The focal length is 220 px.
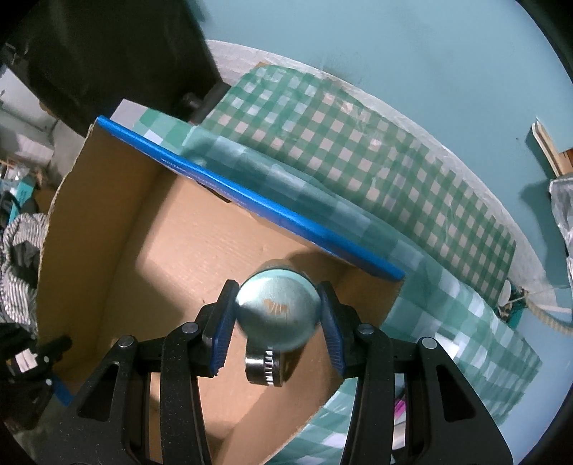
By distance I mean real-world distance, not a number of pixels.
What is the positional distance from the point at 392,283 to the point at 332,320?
35mm

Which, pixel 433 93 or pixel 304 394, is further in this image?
pixel 433 93

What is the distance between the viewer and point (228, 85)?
2.605ft

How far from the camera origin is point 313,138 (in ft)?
1.85

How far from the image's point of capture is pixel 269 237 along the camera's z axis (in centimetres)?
20.0

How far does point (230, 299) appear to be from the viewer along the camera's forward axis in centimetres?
9.5

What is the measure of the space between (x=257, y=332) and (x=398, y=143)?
0.62 metres

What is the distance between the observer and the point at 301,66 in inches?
21.27

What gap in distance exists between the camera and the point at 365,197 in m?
0.52

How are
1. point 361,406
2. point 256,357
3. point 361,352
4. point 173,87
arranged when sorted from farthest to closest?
point 173,87 → point 256,357 → point 361,352 → point 361,406

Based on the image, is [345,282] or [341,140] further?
[341,140]

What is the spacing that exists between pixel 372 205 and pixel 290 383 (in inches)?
18.67

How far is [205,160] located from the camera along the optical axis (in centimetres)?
21.1

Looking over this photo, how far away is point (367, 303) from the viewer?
0.350 feet

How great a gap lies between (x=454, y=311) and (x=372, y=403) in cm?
22.5

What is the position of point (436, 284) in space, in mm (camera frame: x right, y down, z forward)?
(165, 55, 182)

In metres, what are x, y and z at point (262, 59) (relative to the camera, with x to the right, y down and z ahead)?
(-0.050, -0.584, 0.582)

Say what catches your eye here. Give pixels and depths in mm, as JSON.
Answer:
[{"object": "teal round tin", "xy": [277, 313], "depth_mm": 90}, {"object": "wheel", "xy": [265, 367], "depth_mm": 133}, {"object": "box", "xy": [118, 229], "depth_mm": 191}, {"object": "tablecloth", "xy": [358, 150], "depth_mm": 544}]
